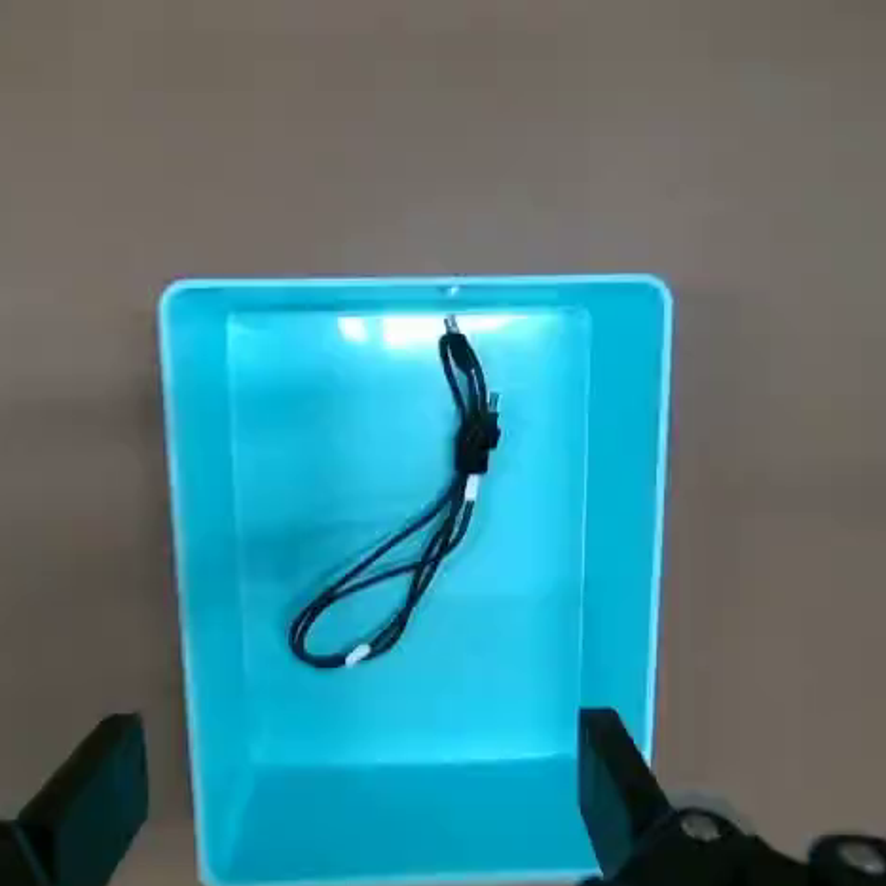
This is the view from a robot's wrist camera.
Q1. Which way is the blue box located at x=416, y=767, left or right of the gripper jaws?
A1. right

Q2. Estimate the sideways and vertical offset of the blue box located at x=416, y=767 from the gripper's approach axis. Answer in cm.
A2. right: 1.3, down: 18.7

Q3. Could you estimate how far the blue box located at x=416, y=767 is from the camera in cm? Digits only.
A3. 48.4

